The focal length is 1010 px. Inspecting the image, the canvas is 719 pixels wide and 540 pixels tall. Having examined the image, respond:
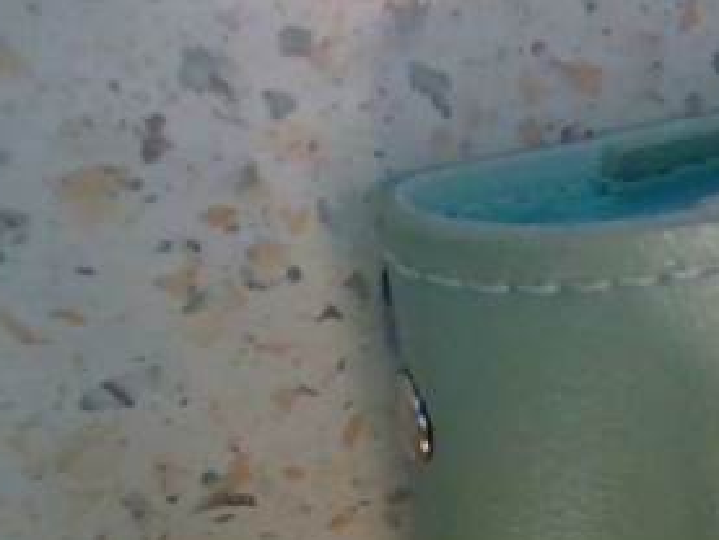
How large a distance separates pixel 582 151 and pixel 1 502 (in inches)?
1.83

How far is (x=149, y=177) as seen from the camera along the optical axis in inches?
2.59

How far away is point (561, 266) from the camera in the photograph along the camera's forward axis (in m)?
0.06

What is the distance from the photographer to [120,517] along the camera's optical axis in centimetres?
7.2

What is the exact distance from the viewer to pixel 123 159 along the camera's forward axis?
0.212 ft

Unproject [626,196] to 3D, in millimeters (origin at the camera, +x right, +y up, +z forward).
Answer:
(20, 6, 76)

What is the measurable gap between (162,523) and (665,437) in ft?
0.12

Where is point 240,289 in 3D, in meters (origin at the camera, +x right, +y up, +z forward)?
(-0.008, -0.001, 0.070)

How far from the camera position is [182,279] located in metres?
0.07

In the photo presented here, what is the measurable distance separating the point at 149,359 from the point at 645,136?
4.0 cm

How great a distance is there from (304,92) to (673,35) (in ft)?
0.10

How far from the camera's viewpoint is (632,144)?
0.249ft

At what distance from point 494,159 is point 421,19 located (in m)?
0.01

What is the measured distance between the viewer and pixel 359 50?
0.07 metres

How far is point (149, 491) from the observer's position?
0.07 metres

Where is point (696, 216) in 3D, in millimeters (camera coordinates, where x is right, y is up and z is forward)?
(22, 4, 63)

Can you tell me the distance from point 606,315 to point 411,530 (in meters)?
0.03

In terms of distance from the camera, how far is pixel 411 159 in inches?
2.82
